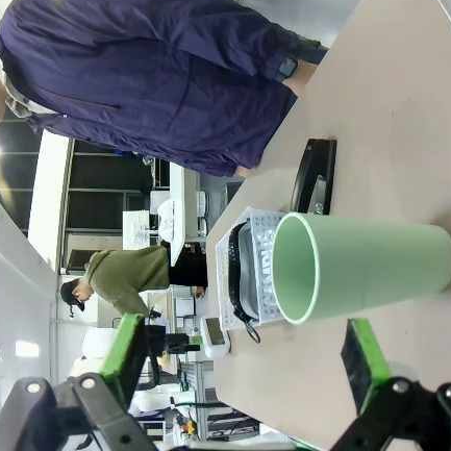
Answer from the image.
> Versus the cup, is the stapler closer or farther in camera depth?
Farther
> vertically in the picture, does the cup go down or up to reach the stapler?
Up
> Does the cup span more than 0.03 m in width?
Yes
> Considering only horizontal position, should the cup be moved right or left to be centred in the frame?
Left
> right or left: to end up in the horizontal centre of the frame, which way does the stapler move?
Left
